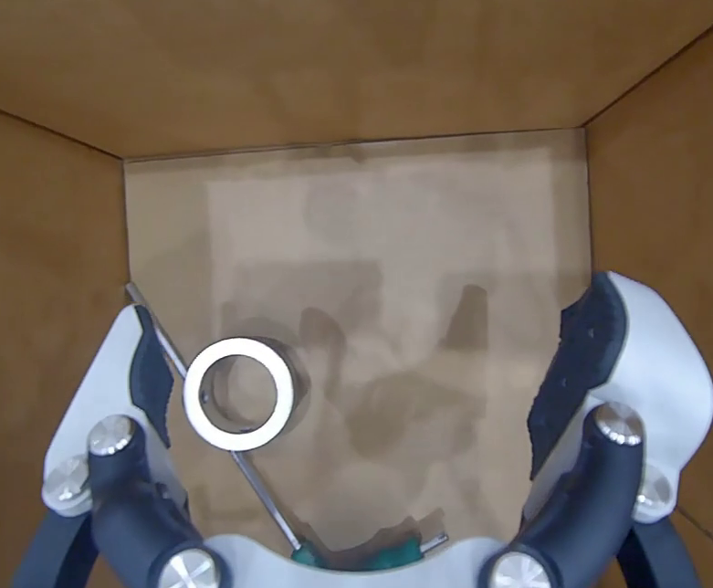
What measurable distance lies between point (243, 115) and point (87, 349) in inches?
4.59

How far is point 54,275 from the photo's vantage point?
0.168m

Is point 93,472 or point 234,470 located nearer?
point 93,472

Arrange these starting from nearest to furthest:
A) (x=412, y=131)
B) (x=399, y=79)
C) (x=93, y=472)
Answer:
(x=93, y=472)
(x=399, y=79)
(x=412, y=131)

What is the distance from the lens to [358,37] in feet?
0.357

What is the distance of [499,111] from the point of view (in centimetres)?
16.5

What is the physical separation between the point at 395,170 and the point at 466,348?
0.288ft

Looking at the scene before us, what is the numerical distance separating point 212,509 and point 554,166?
0.229 metres

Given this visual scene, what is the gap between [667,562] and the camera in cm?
6.8

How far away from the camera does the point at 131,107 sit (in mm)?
148

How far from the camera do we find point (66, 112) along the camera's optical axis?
0.488 ft

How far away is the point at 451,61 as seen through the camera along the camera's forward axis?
12.3 cm

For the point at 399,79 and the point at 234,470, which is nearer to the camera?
the point at 399,79

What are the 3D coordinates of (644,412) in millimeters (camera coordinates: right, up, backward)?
(50, -21, -73)

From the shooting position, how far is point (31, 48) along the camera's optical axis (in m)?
0.106

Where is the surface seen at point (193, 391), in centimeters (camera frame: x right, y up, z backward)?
(-7.2, -4.2, -19.5)

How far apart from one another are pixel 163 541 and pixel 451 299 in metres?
0.155
